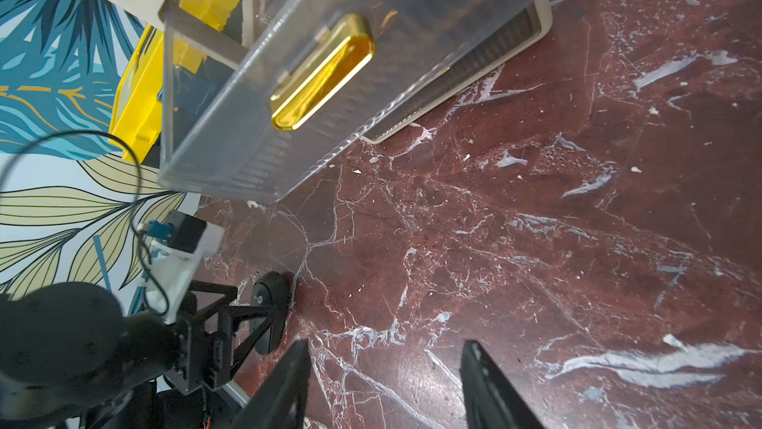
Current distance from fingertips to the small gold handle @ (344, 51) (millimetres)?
92 mm.

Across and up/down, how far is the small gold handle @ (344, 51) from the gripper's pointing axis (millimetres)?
13 mm to the left, then 81 mm up.

